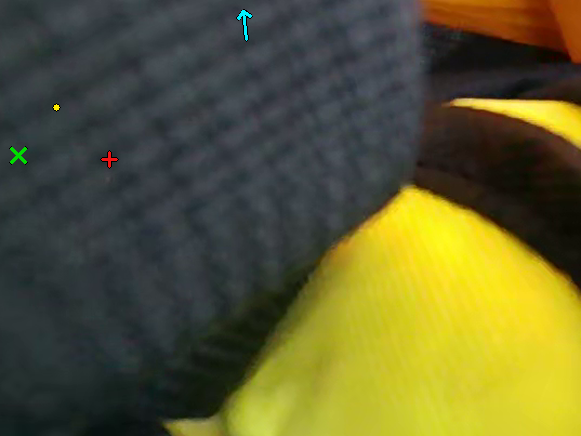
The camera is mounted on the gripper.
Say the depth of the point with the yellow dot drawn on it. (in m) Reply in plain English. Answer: Looks like 0.05 m.
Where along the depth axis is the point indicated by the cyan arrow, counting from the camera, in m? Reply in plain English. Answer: I'd estimate 0.05 m.
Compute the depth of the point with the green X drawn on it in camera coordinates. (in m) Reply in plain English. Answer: I'd estimate 0.05 m.
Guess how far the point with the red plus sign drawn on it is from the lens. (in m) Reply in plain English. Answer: The camera is 0.05 m from the point with the red plus sign drawn on it.
